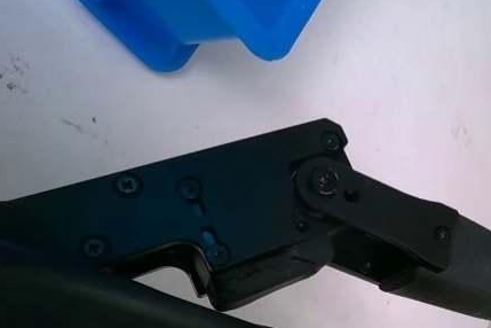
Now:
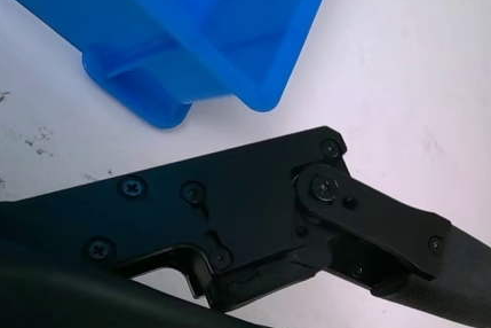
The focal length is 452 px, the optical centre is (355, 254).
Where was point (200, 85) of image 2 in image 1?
[203, 25]
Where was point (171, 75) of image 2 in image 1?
[170, 9]
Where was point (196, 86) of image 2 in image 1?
[198, 26]
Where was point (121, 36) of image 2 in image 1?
out of view
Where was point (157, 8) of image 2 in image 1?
out of view
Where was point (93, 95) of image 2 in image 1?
[80, 25]
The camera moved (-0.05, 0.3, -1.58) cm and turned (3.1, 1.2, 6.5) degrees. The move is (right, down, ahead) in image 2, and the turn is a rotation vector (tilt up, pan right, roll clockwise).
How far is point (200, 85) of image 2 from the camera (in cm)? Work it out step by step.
Match in image 1: (203, 25)
Lens distortion: small
Corrected for the turn = (203, 25) rotated by (-3.1, -1.2, -6.5) degrees = (173, 72)
Parallax in x = 173 - 200 = -27 px
Pixels from centre = 173 - 355 = -182 px
Depth = (focal length * move right - pixels from centre * move ahead) / parallax = (452 * (-0.05) - (-182) * (-1.58)) / (-27) = (-22.6 - 287.56) / (-27) = -310.16 / (-27) = 11.5 cm
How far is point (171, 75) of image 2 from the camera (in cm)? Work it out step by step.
Match in image 1: (170, 9)
Lens distortion: small
Corrected for the turn = (170, 9) rotated by (-3.1, -1.2, -6.5) degrees = (139, 60)
Parallax in x = 139 - 171 = -32 px
Pixels from centre = 139 - 355 = -216 px
Depth = (focal length * move right - pixels from centre * move ahead) / parallax = (452 * (-0.05) - (-216) * (-1.58)) / (-32) = (-22.6 - 341.28) / (-32) = -363.88 / (-32) = 11.4 cm
